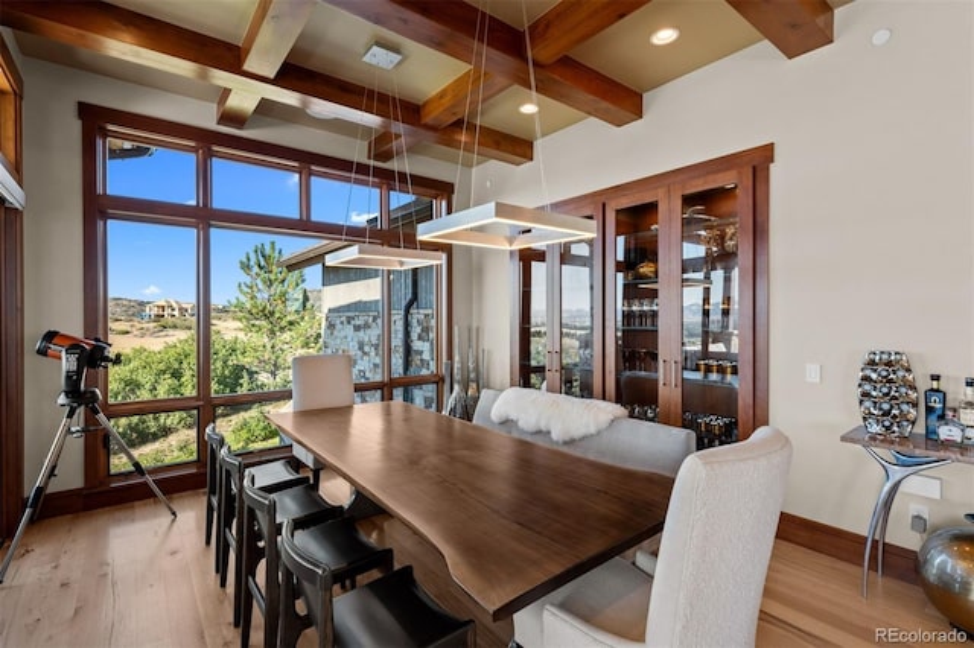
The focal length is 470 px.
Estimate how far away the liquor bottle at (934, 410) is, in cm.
235.4
